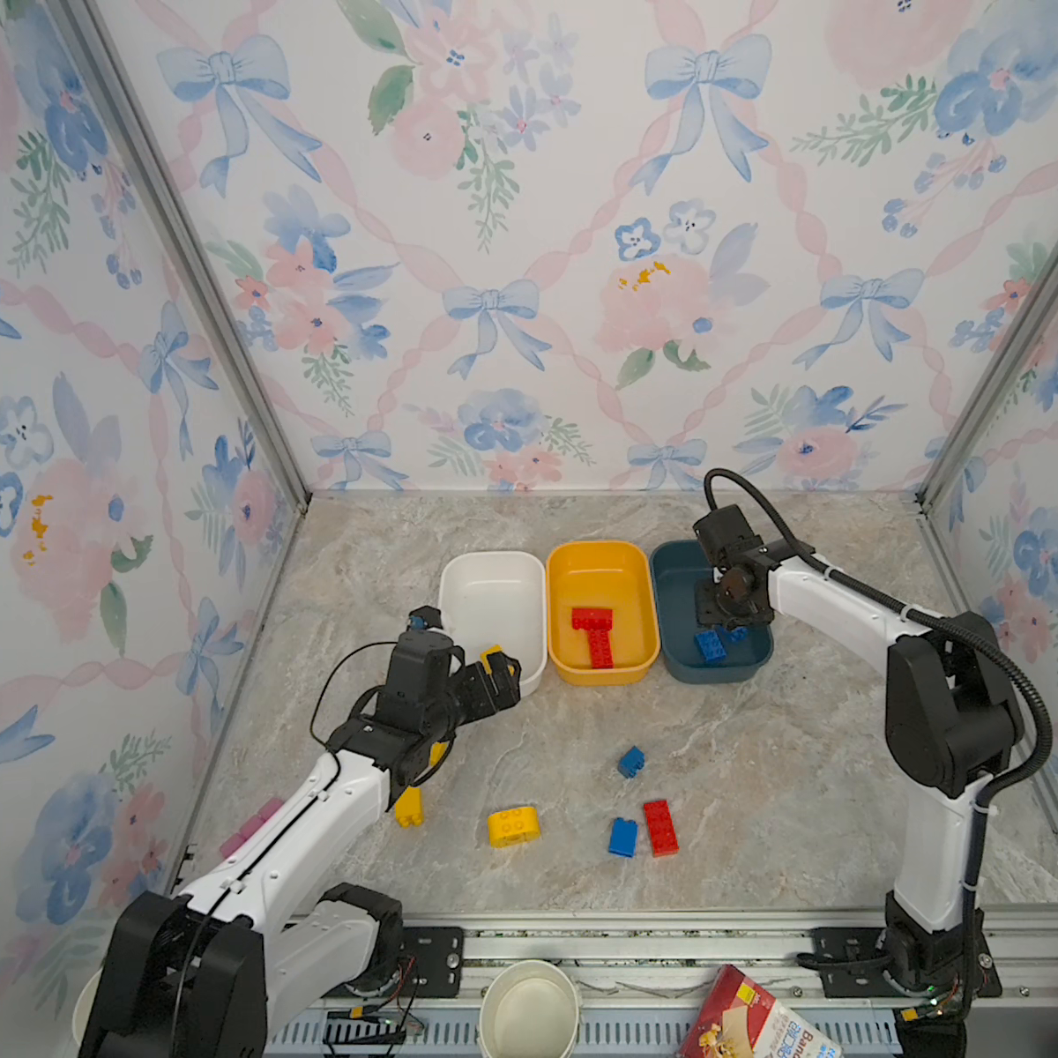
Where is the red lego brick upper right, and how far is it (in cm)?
(583, 618), 102.2 cm
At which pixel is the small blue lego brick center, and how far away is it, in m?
(634, 759), 0.890 m
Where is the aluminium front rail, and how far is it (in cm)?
(630, 972), 75.6 cm
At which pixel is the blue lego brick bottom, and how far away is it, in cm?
(622, 842), 83.6 cm
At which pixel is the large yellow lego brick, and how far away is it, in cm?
(517, 825), 82.1 cm
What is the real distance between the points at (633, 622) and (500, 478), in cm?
39.8
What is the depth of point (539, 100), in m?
0.79
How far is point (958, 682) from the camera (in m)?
0.59
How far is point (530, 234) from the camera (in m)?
0.91
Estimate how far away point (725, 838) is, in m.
0.85
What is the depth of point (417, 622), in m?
0.77
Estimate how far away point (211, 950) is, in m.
0.40
